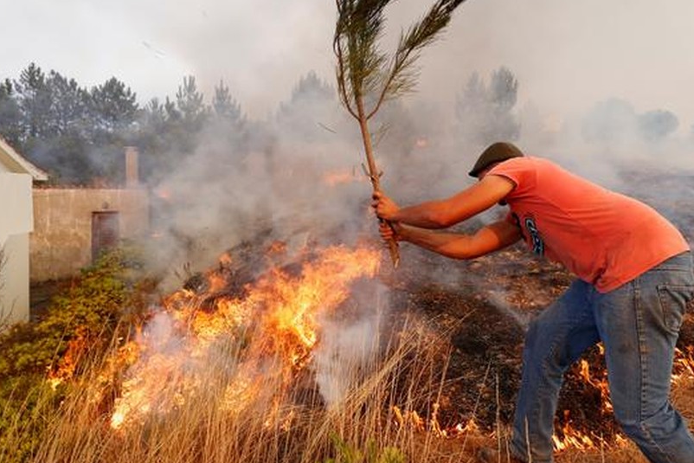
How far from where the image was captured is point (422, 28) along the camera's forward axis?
2.71 m

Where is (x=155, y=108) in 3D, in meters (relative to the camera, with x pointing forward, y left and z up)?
(25.25, 10.37, 6.82)

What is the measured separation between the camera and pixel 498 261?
6.61 m

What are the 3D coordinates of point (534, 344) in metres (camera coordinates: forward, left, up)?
(2.52, -1.08, -0.64)

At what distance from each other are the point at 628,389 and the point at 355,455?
126 centimetres

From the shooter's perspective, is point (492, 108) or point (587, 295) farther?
point (492, 108)

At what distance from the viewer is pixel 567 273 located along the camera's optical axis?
587 centimetres

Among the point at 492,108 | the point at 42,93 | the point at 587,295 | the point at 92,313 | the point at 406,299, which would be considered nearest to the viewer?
the point at 587,295

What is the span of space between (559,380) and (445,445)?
2.87 feet

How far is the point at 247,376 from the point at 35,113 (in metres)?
31.2

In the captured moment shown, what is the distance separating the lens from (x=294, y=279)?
21.4ft

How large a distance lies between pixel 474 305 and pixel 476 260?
1777 mm

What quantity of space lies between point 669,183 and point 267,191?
34.5 feet

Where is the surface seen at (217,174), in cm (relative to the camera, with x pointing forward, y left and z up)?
(1372, 379, 175)

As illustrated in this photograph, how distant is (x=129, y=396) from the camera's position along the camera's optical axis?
2910 mm

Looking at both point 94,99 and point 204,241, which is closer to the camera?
point 204,241

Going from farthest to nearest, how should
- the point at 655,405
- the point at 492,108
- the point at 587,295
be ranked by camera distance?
1. the point at 492,108
2. the point at 587,295
3. the point at 655,405

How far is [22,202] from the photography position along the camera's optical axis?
32.2ft

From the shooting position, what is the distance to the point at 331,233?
8.37 m

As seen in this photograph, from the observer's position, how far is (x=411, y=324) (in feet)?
16.1

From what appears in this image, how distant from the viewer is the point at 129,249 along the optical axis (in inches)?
499

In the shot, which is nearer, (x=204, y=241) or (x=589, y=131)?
(x=204, y=241)

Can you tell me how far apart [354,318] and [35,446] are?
10.7 ft
